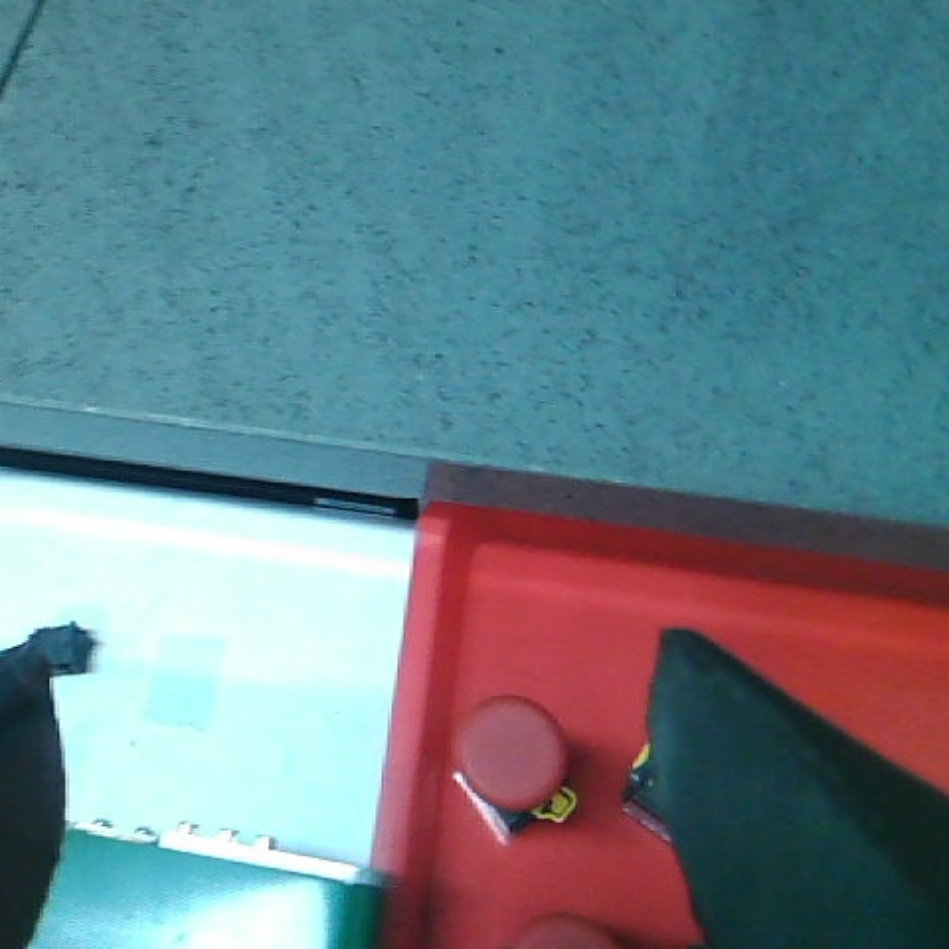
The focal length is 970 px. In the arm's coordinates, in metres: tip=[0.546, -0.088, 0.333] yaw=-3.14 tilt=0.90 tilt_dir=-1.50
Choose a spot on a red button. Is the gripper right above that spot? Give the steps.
Red button: at (511, 746)
Spot straight below the gripper: (433, 913)
Gap right in the picture ≈ 0.029 m
Gap up in the picture ≈ 0.052 m
Picture right, in the arm's axes = (cos(yaw), sin(yaw)) = (cos(-3.14), sin(-3.14)) = (-1.000, -0.002)
Picture up, in the arm's axes = (-sin(yaw), cos(yaw)) = (0.002, -1.000)
Move = gap right × picture right + gap up × picture up = 0.029 × (-1.000, -0.002) + 0.052 × (0.002, -1.000) = (-0.029, -0.052) m
Target = tip + move = (0.546, -0.088) + (-0.029, -0.052) = (0.517, -0.140) m
Length of the move = √((-0.029)² + (-0.052)²) = 0.060 m
Lined up (within 0.02 m)? 0.060 ≥ 0.02, so no
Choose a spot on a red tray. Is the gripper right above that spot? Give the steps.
Red tray: at (550, 611)
Spot straight below the gripper: (433, 913)
Gap right in the picture ≈ 0.056 m
Gap up in the picture ≈ 0.128 m
Picture right, in the arm's axes = (cos(yaw), sin(yaw)) = (cos(-3.14), sin(-3.14)) = (-1.000, -0.002)
Picture up, in the arm's axes = (-sin(yaw), cos(yaw)) = (0.002, -1.000)
Move = gap right × picture right + gap up × picture up = 0.056 × (-1.000, -0.002) + 0.128 × (0.002, -1.000) = (-0.056, -0.128) m
Target = tip + move = (0.546, -0.088) + (-0.056, -0.128) = (0.490, -0.216) m
Length of the move = √((-0.056)² + (-0.128)²) = 0.140 m
Lined up (within 0.02 m)? 0.140 ≥ 0.02, so no
